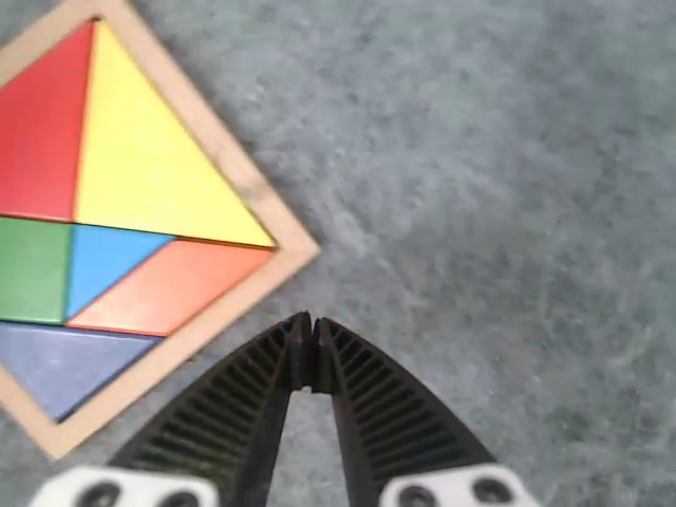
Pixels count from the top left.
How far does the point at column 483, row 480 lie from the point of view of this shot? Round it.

The point at column 483, row 480 sits about 8 cm away.

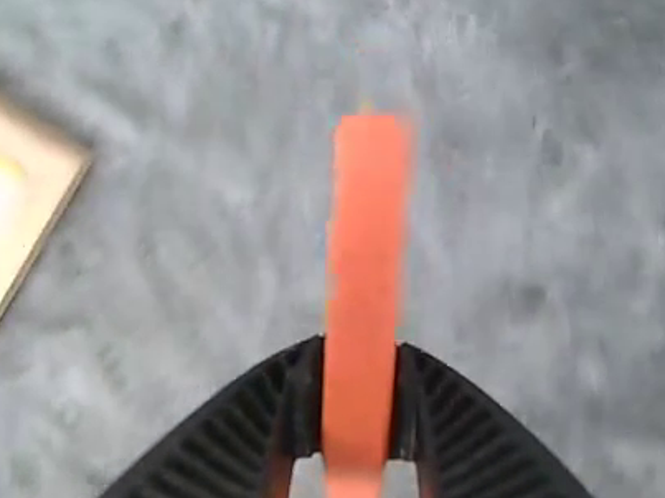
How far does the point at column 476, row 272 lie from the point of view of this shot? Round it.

The point at column 476, row 272 sits about 21 cm away.

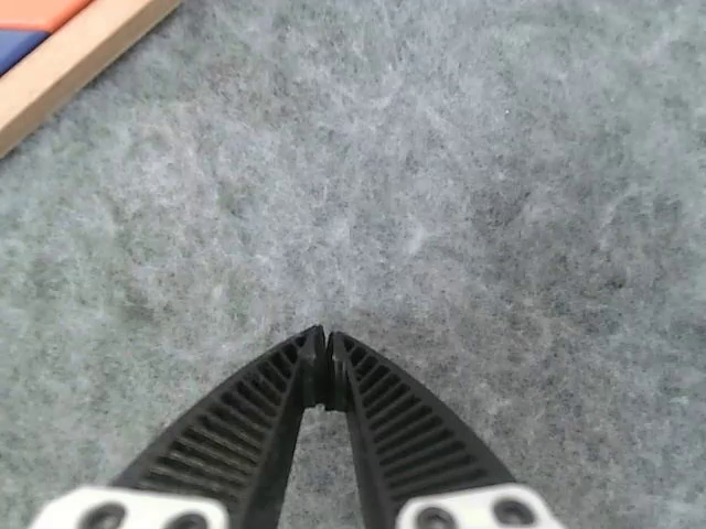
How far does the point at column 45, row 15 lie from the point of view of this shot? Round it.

The point at column 45, row 15 sits about 13 cm away.

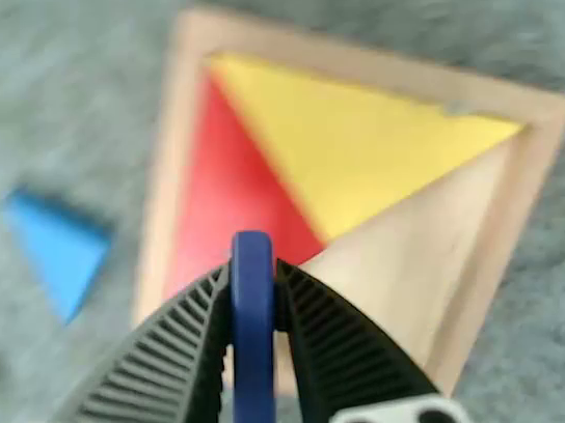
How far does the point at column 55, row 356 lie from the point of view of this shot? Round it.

The point at column 55, row 356 sits about 18 cm away.

